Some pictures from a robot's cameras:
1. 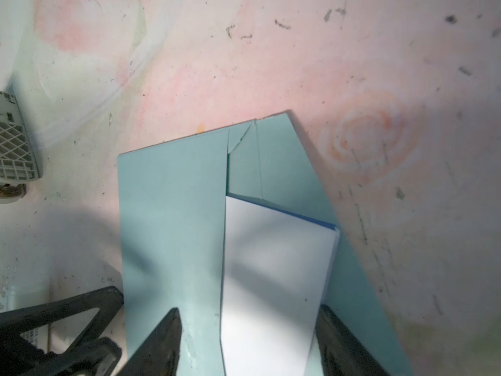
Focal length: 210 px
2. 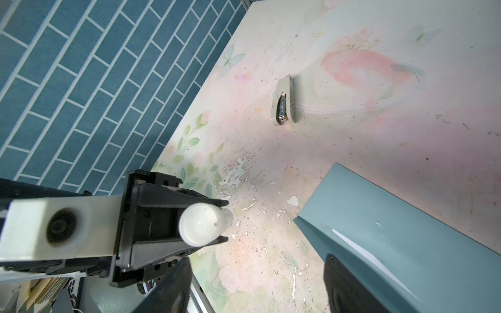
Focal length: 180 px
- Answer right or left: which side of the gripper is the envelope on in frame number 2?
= right
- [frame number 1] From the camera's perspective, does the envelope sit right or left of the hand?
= left
